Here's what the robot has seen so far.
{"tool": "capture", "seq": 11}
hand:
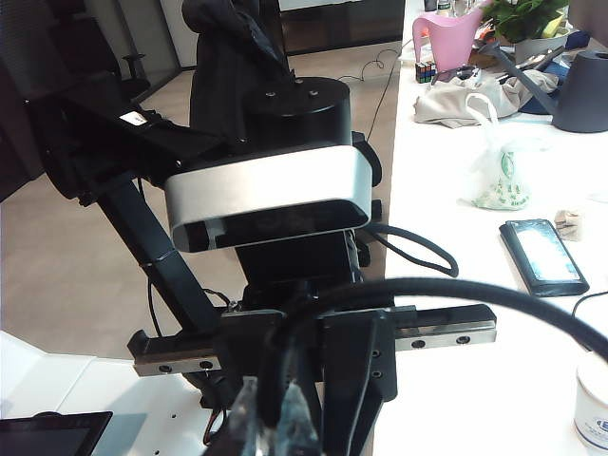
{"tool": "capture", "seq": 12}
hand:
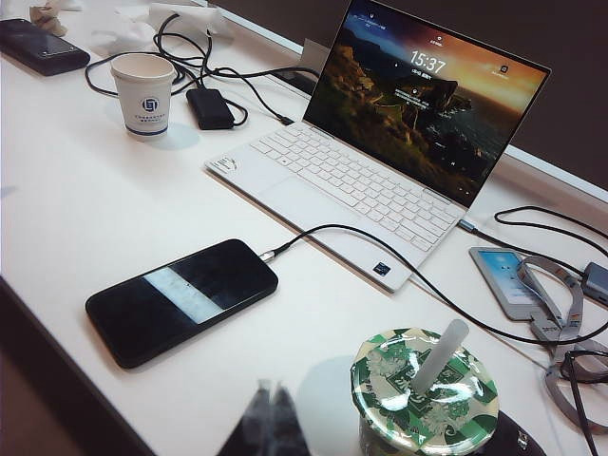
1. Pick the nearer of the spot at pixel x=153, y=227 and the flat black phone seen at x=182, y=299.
The flat black phone seen at x=182, y=299.
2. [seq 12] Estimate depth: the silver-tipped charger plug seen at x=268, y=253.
0.46 m.
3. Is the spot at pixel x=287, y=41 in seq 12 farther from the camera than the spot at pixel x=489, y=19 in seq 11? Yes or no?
No.
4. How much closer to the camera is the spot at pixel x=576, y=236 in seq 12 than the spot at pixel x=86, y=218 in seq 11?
2.20 m.
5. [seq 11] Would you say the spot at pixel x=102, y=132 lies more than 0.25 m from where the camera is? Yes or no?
Yes.
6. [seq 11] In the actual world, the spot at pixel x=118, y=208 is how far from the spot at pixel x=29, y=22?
3.75 m.
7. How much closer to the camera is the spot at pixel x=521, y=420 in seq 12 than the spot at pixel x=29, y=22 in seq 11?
2.93 m.
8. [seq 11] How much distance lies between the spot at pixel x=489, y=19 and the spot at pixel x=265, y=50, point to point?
0.72 m.
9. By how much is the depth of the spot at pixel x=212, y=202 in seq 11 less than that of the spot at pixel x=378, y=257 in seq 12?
0.33 m.
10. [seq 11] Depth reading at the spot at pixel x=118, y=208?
0.49 m.
